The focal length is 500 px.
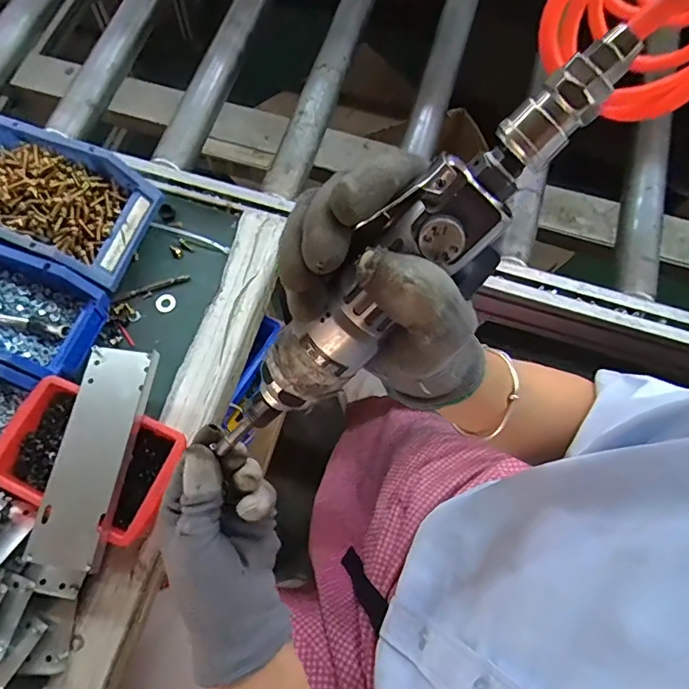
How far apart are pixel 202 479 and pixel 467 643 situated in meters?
0.18

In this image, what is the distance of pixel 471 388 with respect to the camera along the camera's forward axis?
0.916ft

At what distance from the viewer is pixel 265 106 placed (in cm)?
150.8

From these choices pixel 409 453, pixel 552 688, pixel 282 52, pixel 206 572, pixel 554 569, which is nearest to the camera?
pixel 552 688

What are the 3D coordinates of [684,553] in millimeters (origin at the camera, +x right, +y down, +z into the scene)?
(138, 85, 207)

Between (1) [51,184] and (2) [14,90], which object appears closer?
(1) [51,184]

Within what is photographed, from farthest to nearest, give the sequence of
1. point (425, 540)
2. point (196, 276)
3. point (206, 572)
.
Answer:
1. point (196, 276)
2. point (425, 540)
3. point (206, 572)

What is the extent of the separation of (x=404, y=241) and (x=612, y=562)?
176 mm

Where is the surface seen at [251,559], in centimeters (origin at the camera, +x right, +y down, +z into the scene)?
(-6.1, 14.0, 32.5)

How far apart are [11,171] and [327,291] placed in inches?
16.99

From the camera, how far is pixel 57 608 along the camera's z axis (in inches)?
16.54

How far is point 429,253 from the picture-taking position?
0.669ft

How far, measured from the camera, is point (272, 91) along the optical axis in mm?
1471

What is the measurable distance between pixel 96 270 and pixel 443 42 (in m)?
0.59

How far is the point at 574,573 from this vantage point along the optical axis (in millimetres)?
252

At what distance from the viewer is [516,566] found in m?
0.29

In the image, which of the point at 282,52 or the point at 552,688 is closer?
the point at 552,688

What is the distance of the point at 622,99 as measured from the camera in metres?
0.26

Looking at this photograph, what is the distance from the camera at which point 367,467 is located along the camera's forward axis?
2.670 ft

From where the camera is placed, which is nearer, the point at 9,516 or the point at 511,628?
the point at 511,628

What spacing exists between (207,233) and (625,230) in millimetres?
532

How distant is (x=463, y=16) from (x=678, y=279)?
57.5 centimetres

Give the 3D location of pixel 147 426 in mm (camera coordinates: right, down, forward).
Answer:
(-169, 70, 426)
